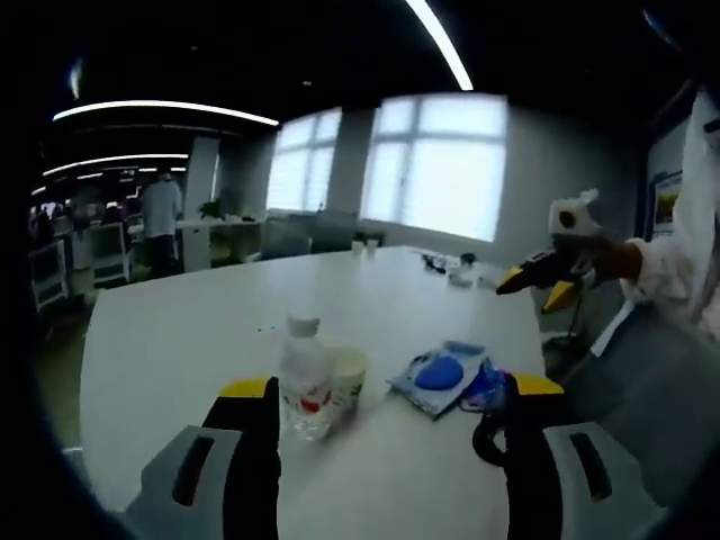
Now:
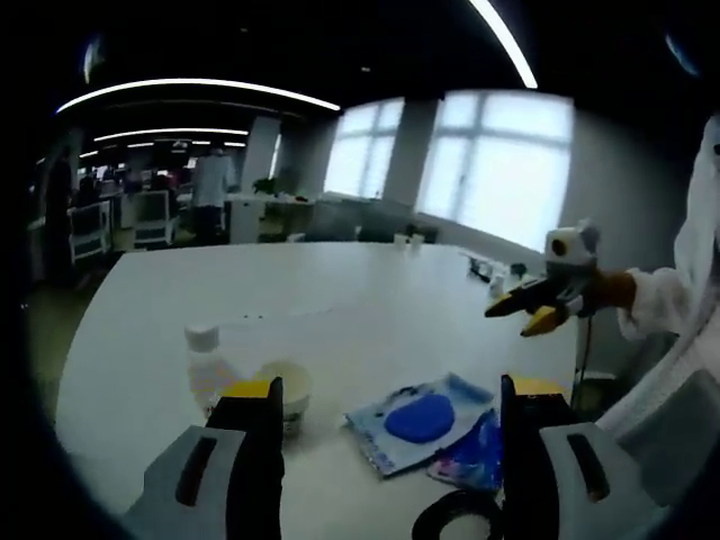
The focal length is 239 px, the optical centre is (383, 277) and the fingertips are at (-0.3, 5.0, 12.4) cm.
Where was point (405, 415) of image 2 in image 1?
[427, 374]
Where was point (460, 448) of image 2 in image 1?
[476, 386]
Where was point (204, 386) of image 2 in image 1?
[301, 370]
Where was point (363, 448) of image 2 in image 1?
[413, 400]
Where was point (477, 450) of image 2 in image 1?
[489, 383]
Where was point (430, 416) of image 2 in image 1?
[445, 371]
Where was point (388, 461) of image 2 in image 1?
[432, 406]
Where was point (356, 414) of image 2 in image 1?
[394, 380]
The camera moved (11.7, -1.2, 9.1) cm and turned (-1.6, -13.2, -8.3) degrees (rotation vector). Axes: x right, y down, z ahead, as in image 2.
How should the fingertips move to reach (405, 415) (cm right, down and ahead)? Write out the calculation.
In image 1: (427, 374)
Lens distortion: significant, but it mostly cancels in the depth
With the camera's turn undone = (427, 374) rotated by (1.6, 13.2, 8.3) degrees = (471, 382)
Disparity in x = 471 − 405 = 66 px
Pixels from centre = 471 − 383 = 88 px
Depth = (focal length × move right − pixels from centre × move ahead) ÷ disparity = (239 × 11.7 − 88 × 9.1) ÷ 66 = (2796.3 − 800.8) ÷ 66 = 1995.5 ÷ 66 = 30.2 cm
Right of the camera ≈ 3.2 cm
Down from the camera ≈ 19.8 cm
From the fingertips = (right, down, depth) − fingertips = (3.2, 19.8, 30.2) − (-0.3, 5.0, 12.4) = (3.5, 14.8, 17.8) cm
Between the fingers? no
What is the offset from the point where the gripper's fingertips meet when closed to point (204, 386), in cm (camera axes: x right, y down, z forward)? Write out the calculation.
In image 1: (301, 370)
Lens distortion: too large to triangulate
Depth ≈ 14.2 cm
Right of the camera ≈ -15.0 cm
Down from the camera ≈ 9.1 cm
From the fingertips = (right, down, depth) − fingertips = (-15.0, 9.1, 14.2) − (-0.3, 5.0, 12.4) = (-14.7, 4.1, 1.8) cm
Between the fingers? no
